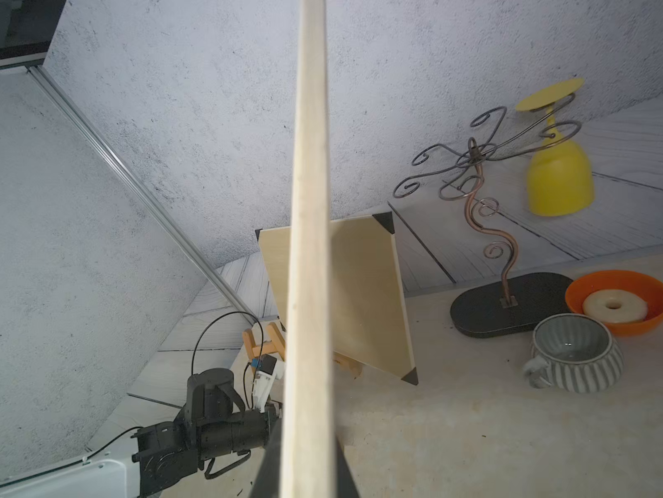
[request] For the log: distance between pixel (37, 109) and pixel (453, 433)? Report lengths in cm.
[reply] 117.4 cm
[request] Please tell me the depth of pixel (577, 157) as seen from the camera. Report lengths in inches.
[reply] 20.3 in
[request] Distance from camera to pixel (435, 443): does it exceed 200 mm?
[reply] Yes
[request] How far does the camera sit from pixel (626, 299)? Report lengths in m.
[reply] 0.473 m
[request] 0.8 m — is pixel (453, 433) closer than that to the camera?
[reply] Yes
